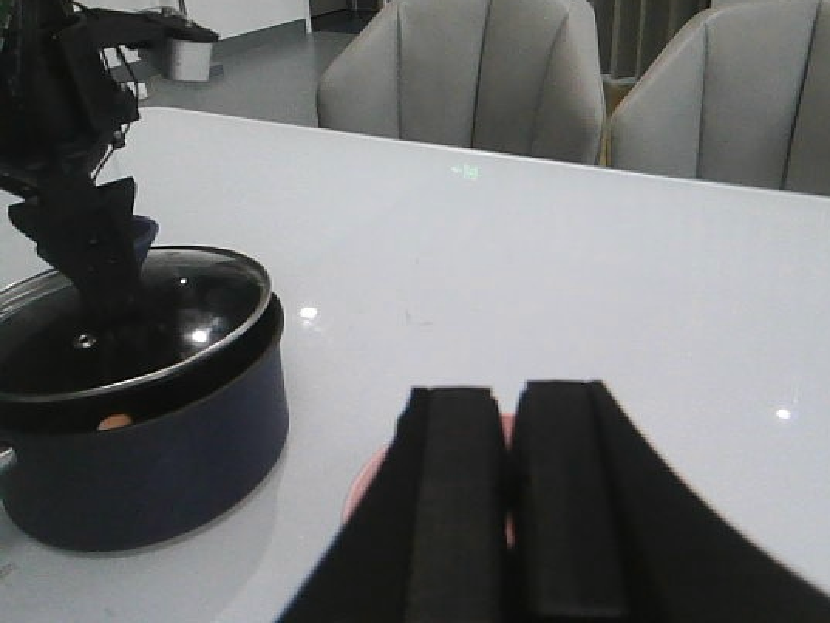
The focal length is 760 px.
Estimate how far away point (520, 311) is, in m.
0.628
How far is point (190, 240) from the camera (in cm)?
74.9
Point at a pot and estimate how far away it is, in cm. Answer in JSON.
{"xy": [142, 425], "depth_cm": 36.7}
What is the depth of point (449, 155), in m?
0.963
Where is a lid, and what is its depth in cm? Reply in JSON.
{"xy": [207, 294], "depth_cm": 46.7}
